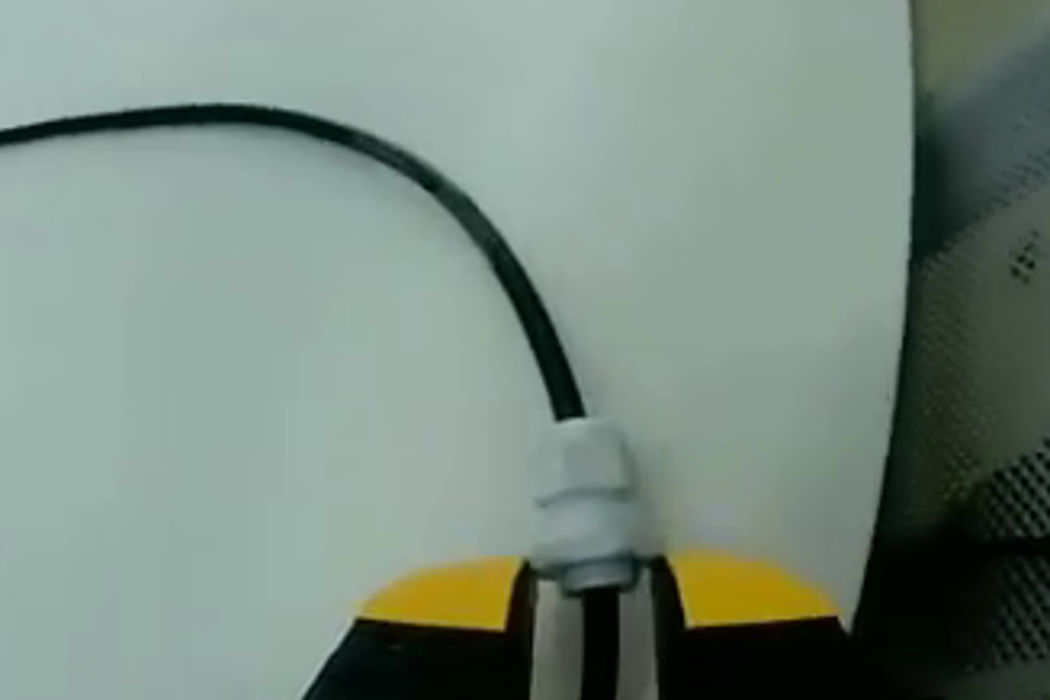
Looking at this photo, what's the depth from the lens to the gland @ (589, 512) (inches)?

That's 4.5 in.

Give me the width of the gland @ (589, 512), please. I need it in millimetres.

That'd be about 20 mm.

